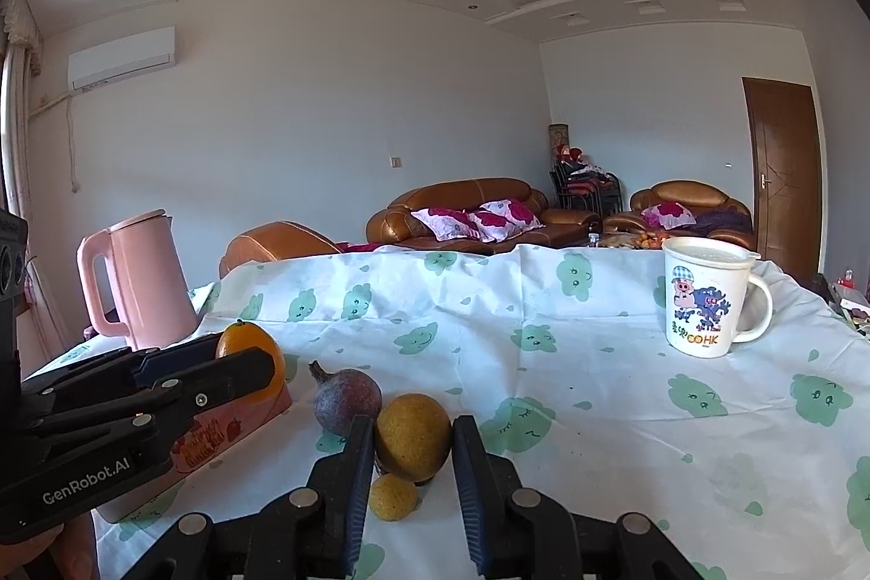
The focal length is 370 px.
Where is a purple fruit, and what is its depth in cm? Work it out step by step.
Position in the image: (347, 402)
Endpoints: (314, 402), (382, 393)
Span in pixels = √((382 - 314)² + (402 - 393)²) = 69 px
True span ≈ 4.7 cm
Distance from the camera = focal length × true span / span in pixels = 370 × 4.7 / 69 = 25.2 cm
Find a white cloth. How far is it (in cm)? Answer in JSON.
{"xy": [617, 429], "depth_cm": 21.2}
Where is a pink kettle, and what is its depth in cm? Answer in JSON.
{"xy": [137, 281], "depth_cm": 45.8}
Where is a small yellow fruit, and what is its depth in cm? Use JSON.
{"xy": [392, 497], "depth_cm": 17.7}
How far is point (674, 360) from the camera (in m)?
0.274
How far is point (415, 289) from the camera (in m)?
0.476
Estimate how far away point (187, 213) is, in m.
2.077
